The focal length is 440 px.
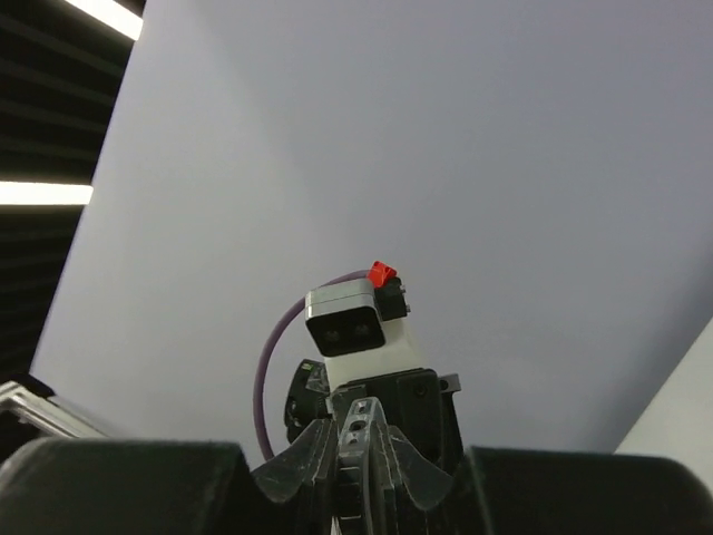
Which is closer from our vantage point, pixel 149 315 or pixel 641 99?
pixel 641 99

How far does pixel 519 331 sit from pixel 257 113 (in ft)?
1.443

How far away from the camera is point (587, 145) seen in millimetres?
503

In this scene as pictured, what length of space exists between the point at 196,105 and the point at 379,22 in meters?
0.255

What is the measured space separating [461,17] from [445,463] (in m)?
0.472

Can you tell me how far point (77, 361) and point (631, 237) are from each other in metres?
0.820

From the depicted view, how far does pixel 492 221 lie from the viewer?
1.773 feet

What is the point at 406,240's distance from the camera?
565 mm

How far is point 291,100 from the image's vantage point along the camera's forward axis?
1.816 ft

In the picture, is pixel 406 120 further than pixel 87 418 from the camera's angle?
No

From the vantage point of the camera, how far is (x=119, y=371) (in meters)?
0.692

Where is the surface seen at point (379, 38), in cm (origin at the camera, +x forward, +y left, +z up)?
(51.3, -3.0, 26.8)

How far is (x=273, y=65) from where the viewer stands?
1.790ft

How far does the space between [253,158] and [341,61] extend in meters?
0.165

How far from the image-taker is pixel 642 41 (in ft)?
1.536

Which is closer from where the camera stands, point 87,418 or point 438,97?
point 438,97

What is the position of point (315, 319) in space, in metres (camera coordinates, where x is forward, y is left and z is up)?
(0.238, 0.021, -0.029)

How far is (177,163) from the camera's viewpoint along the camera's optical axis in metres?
0.594

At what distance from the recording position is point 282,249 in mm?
596

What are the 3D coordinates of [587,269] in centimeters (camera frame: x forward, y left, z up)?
(53.7, -28.8, -0.4)

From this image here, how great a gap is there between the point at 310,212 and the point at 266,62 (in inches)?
7.61
